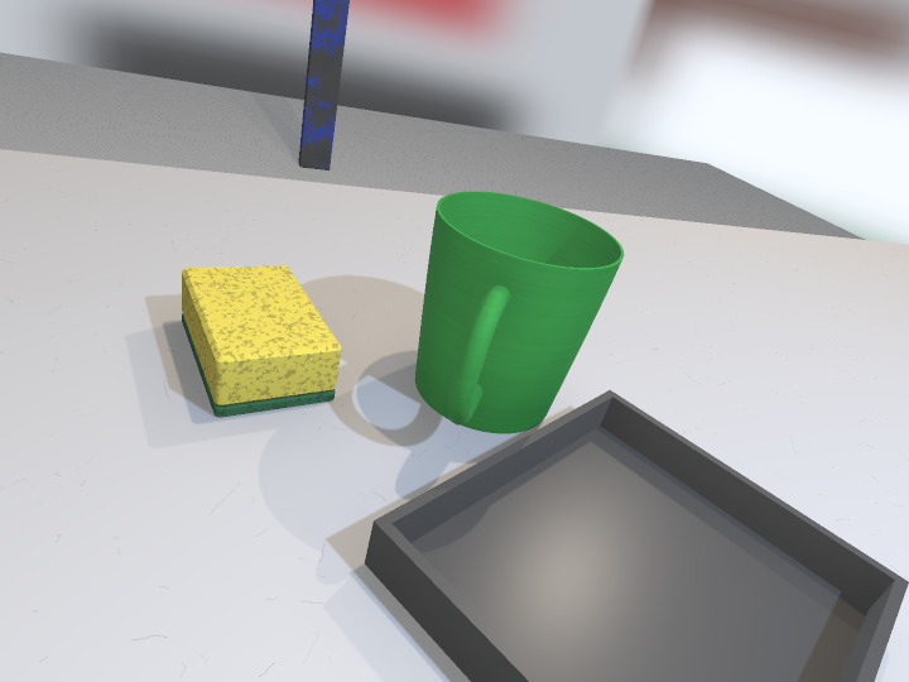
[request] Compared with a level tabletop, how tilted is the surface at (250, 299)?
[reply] 0°
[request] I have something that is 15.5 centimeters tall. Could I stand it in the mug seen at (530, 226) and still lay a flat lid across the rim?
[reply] no
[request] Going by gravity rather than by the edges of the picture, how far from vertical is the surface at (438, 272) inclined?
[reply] 4°
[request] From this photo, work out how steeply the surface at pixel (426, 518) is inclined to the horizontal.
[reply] 90°
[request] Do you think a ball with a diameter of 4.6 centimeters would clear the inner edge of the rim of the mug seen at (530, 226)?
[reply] yes
